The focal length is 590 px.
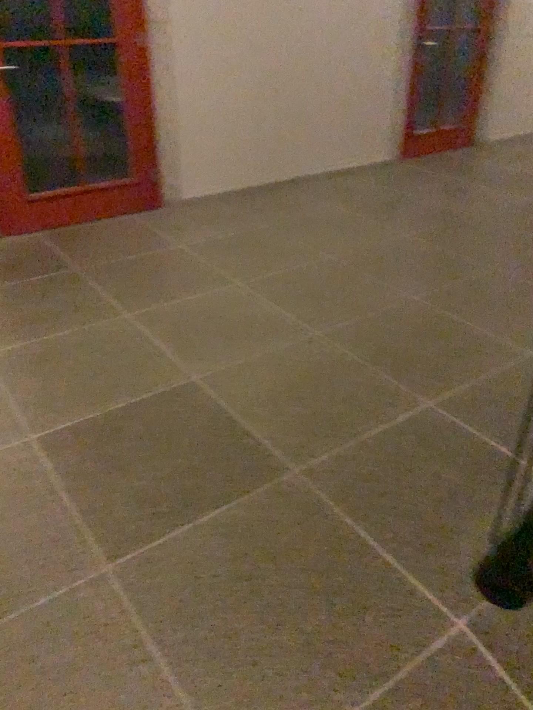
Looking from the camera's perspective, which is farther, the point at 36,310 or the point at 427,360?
the point at 36,310

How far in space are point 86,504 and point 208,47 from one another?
11.0ft

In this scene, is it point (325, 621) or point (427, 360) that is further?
point (427, 360)

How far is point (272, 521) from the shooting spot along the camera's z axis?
1807 mm

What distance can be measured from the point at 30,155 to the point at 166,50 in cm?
113

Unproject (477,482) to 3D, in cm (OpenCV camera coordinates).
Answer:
(70, 45, 196)

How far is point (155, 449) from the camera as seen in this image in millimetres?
2088

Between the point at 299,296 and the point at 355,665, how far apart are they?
6.60 feet

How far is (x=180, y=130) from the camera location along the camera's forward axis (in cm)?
418

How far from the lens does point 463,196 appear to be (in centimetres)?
472

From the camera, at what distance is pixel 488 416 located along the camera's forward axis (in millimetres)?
2260

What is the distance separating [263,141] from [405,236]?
1.44 metres

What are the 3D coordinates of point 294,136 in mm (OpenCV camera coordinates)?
(233, -1707, 4762)

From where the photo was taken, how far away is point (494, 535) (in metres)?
1.79

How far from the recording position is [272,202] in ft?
14.7

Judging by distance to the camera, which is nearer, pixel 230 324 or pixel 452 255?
pixel 230 324

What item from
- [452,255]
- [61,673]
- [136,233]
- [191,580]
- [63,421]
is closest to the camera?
[61,673]

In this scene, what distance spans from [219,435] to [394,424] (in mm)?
657

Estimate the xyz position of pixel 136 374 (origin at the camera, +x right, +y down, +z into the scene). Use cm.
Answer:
(-55, 11, 249)

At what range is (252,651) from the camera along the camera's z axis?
1440mm

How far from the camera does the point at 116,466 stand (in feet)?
6.59

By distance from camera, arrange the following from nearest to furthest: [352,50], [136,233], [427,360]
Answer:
[427,360] → [136,233] → [352,50]

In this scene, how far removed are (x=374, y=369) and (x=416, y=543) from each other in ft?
3.09
